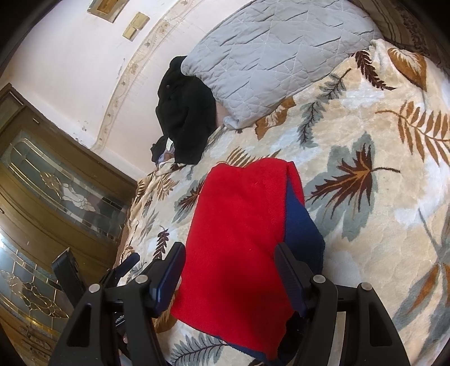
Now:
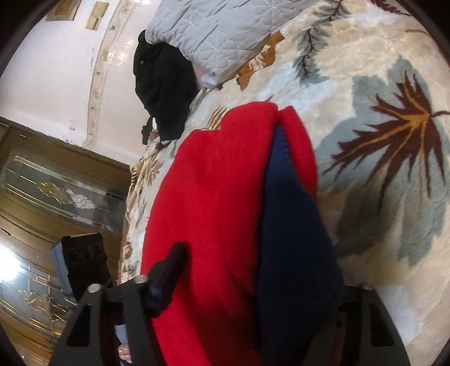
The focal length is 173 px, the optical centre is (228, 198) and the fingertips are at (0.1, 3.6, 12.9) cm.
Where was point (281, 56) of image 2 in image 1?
[290, 118]
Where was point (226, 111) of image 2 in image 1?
[245, 153]
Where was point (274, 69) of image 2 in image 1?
[284, 129]
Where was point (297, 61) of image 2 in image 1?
[300, 127]
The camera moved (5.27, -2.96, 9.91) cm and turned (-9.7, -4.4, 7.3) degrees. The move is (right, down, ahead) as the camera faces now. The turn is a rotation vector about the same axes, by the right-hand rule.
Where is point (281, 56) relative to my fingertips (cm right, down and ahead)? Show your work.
Match in image 1: (290, 118)
Lens distortion: too large to triangulate
Depth by eye ≈ 17.3 cm
Right of the camera ≈ 7.6 cm
Down from the camera ≈ -19.9 cm
Offset = (right, down, depth) - fingertips = (7.6, -19.9, 17.3) - (0.1, 3.6, 12.9) = (7.5, -23.5, 4.4) cm
Between the fingers? no
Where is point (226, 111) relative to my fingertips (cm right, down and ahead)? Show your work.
Match in image 1: (245, 153)
Lens distortion: small
Corrected for the turn = (245, 153) rotated by (9.7, 4.4, -7.3) degrees = (252, 117)
Disparity in x = 252 - 226 = 26 px
Pixels from centre = 252 - 228 = 24 px
Depth = (focal length × move right - pixels from centre × move ahead) / disparity = (173 × 5.27 - 24 × 9.91) / 26 = (911.71 - 237.84) / 26 = 673.87 / 26 = 25.9 cm
Right of the camera ≈ -0.3 cm
Down from the camera ≈ -14.3 cm
Offset = (right, down, depth) - fingertips = (-0.3, -14.3, 25.9) - (0.1, 3.6, 12.9) = (-0.4, -17.9, 13.0) cm
Between the fingers? no
